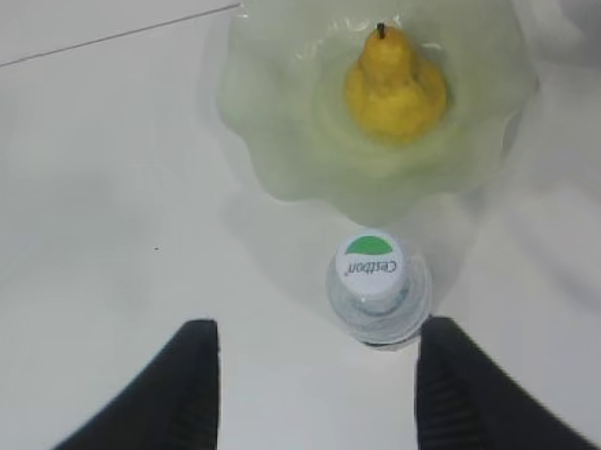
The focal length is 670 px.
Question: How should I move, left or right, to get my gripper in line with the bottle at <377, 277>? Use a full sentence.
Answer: With the gripper as reference, the bottle at <377, 277> sits to the right.

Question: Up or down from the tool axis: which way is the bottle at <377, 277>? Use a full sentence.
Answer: In the end effector's frame, pointing straight at the bottle at <377, 277> requires the gripper to move down.

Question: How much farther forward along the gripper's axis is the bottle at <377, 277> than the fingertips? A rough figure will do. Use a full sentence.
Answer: For the fingertips to be even with the bottle at <377, 277>, the arm must advance 17 centimetres.

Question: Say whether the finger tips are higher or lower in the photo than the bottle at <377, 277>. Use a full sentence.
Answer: In the photo, the finger tips appear lower than the bottle at <377, 277>.

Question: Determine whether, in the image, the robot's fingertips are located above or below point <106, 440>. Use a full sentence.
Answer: The robot's fingertips appear above point <106, 440> in the image.

